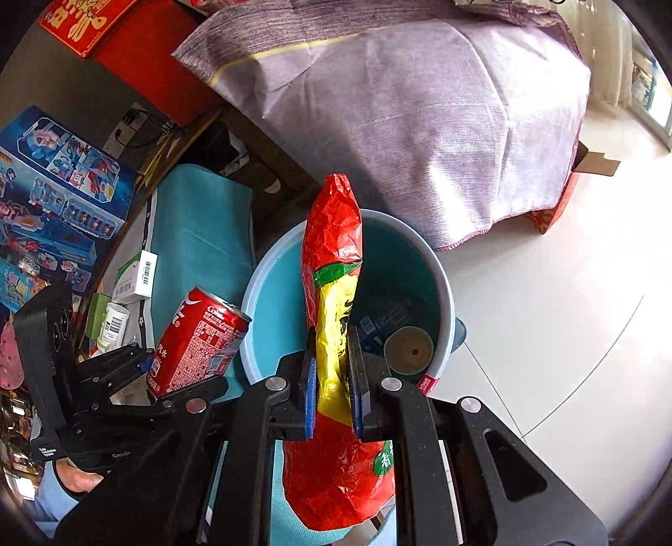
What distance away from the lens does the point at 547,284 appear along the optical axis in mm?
477

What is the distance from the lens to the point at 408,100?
0.229 meters

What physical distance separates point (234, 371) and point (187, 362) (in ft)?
0.466

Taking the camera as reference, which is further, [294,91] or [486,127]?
[294,91]

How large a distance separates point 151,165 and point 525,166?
0.833 m

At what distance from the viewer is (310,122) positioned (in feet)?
1.034

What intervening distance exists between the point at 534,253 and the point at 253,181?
0.757m

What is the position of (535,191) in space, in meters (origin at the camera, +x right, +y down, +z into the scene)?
(0.313, -0.122, 0.293)

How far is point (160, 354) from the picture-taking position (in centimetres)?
15.1

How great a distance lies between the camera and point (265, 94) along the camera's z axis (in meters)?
0.356

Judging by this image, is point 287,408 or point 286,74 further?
point 286,74

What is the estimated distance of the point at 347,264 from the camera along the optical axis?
116 millimetres

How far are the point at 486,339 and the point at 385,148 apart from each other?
19.74 inches

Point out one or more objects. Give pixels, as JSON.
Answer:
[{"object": "round tan disc", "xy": [408, 350]}]

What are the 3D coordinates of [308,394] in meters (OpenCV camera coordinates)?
(-0.008, 0.040, 0.076)

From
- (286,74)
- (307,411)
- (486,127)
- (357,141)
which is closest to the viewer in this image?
(307,411)

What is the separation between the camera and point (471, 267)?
0.586 meters

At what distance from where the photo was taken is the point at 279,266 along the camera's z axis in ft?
1.042
